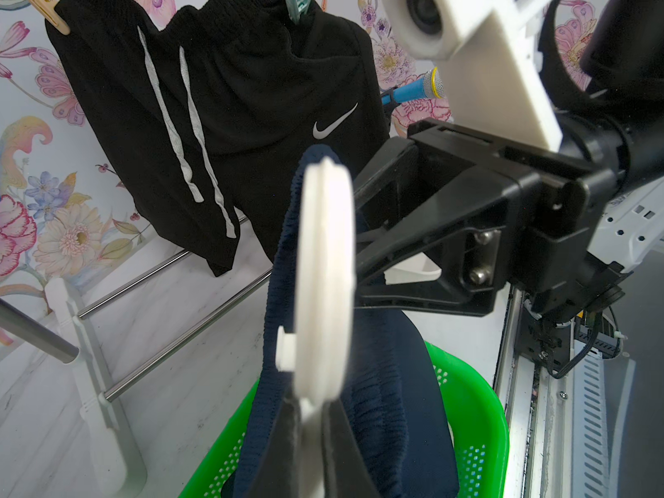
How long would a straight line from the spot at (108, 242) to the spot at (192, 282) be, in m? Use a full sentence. From the spot at (108, 242) to the spot at (192, 282) it is 0.220 meters.
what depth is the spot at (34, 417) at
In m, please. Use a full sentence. From where the picture was taken, the spot at (34, 417) is about 0.383 meters away.
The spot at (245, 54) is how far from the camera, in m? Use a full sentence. From the viewpoint of this photo, the spot at (245, 54) is 0.290 meters away.
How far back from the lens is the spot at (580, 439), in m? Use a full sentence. In camera coordinates, the spot at (580, 439) has a depth of 0.398 meters.
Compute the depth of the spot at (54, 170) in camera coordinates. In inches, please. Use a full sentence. The range from the camera to the spot at (54, 170) is 17.8 inches.
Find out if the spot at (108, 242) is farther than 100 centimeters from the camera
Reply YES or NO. NO
